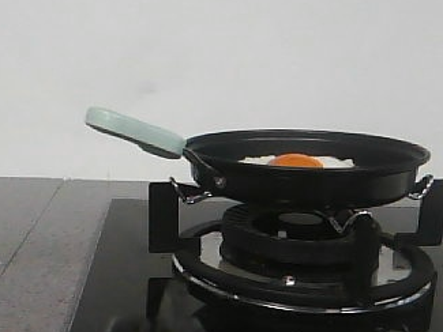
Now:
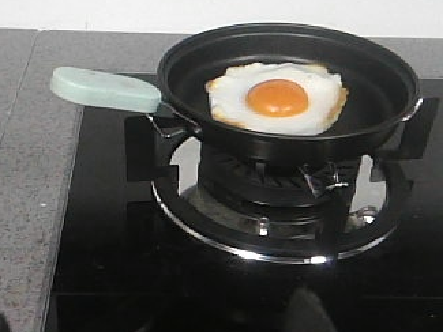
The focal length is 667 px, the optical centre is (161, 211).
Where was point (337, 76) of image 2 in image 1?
[348, 160]
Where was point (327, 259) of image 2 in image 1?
[360, 310]
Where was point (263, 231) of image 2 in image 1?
[290, 282]
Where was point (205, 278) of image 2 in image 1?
[231, 323]
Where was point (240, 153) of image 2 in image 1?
[264, 199]
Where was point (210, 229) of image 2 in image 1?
[233, 283]
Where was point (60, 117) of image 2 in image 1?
[83, 226]
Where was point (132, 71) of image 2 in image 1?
hidden
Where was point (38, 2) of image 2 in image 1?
[66, 153]
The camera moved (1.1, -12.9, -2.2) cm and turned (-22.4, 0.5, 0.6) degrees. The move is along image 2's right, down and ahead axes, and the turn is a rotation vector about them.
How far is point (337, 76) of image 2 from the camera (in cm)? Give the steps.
In image 1: (348, 160)
Lens distortion: small
Without the rotation = (348, 160) rotated by (22.4, -0.5, -0.6) degrees = (361, -127)
Parallax in y = -127 - 76 = -203 px
Pixels from centre = -127 - 211 = -338 px
Depth = (focal length * move down - pixels from centre * move ahead) / parallax = (667 * (-12.9) - (-338) * (-2.2)) / (-203) = (-8604.3 - 743.6) / (-203) = -9347.9 / (-203) = 46.0 cm
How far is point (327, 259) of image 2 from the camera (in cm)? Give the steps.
In image 1: (360, 310)
Lens distortion: small
Without the rotation = (360, 310) rotated by (22.4, -0.5, -0.6) degrees = (357, 43)
Parallax in y = 43 - 259 = -216 px
Pixels from centre = 43 - 211 = -168 px
Depth = (focal length * move down - pixels from centre * move ahead) / parallax = (667 * (-12.9) - (-168) * (-2.2)) / (-216) = (-8604.3 - 369.6) / (-216) = -8973.9 / (-216) = 41.5 cm
